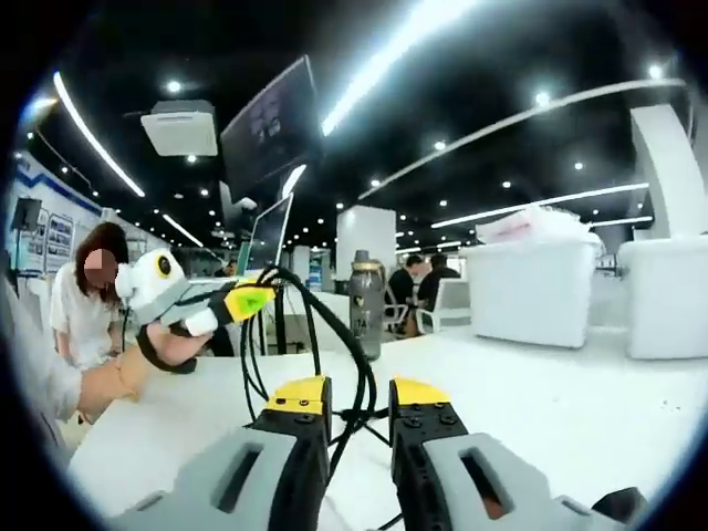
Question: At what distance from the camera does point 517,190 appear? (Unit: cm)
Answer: About 397.9 centimeters from the camera.

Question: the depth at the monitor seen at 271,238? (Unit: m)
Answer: It's 0.679 meters away.

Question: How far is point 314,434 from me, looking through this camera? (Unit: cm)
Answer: I'd say 5.9 centimeters.

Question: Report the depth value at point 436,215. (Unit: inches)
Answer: Its depth is about 224.1 inches.

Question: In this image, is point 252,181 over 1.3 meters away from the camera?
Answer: No.

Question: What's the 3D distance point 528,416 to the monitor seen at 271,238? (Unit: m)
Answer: Roughly 0.748 meters.

